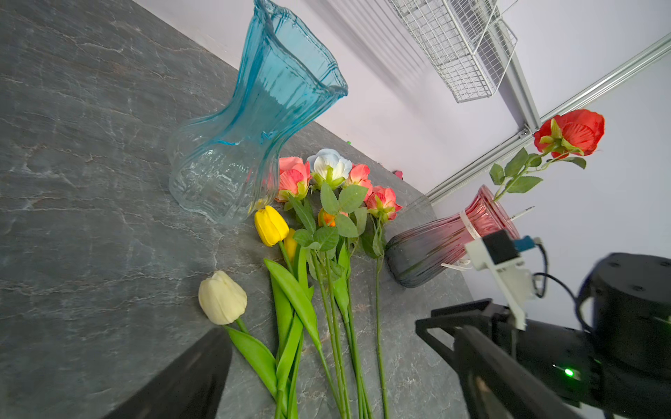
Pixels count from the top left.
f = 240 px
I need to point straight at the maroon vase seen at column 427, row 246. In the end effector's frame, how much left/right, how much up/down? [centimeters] Right by 16.6 centimetres and down by 17.1 centimetres
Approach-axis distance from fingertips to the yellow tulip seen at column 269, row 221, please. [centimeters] ~17.4 centimetres
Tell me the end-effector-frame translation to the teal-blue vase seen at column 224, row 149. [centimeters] Left by 10.2 centimetres, up by 3.6 centimetres and forward by 14.7 centimetres
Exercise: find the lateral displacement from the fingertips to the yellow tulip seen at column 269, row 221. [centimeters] Left by 8.0 centimetres
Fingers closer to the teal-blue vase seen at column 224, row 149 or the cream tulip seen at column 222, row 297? The cream tulip
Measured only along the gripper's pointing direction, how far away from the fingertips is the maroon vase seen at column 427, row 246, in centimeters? ~29.6 centimetres
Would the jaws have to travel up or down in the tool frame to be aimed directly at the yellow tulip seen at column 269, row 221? Down
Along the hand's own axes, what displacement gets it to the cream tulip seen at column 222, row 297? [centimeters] Left by 10.2 centimetres, down by 7.2 centimetres and forward by 8.8 centimetres
